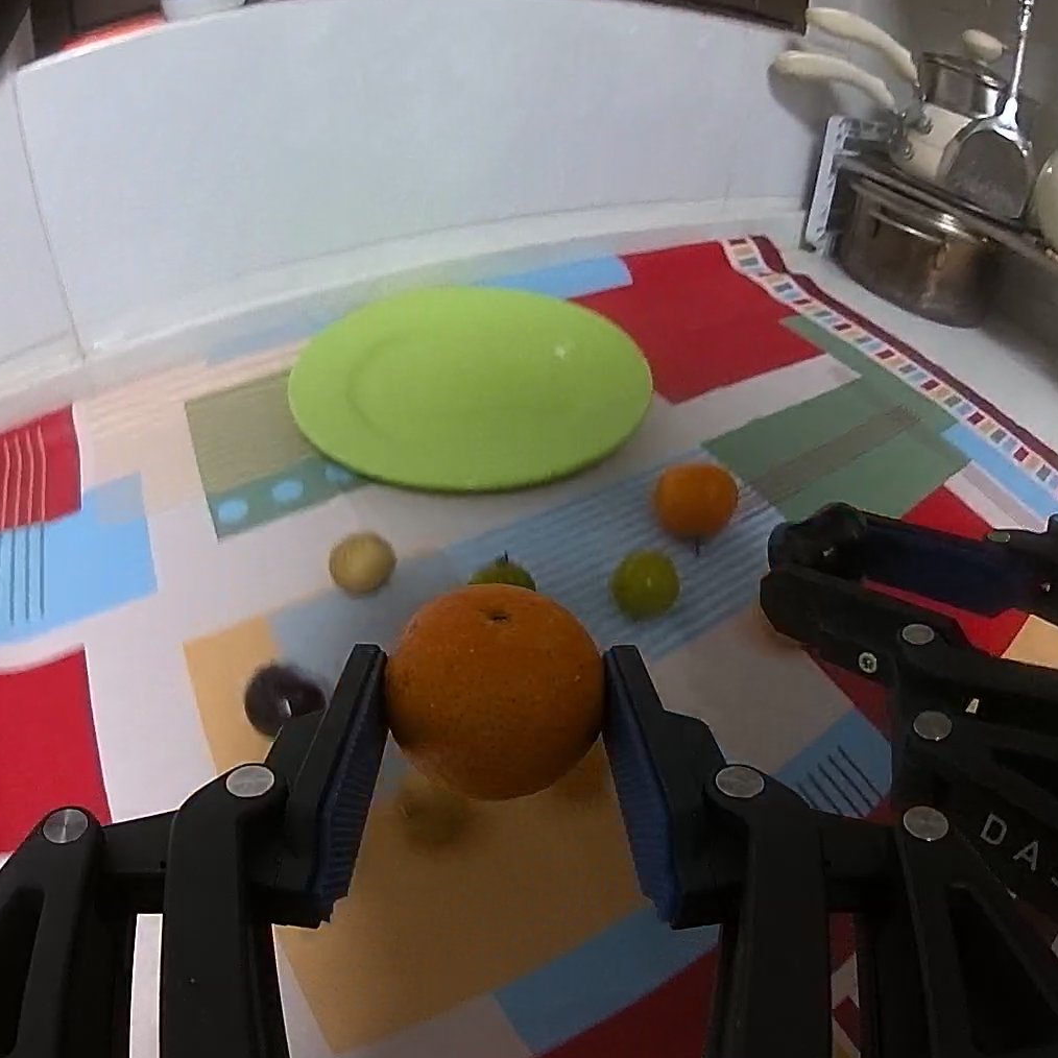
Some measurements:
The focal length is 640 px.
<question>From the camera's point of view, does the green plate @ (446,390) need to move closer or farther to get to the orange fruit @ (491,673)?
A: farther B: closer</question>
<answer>B: closer</answer>
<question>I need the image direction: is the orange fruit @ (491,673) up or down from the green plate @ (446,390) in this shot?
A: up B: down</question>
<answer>B: down</answer>
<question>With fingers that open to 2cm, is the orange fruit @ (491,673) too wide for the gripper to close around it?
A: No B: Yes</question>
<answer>B: Yes</answer>
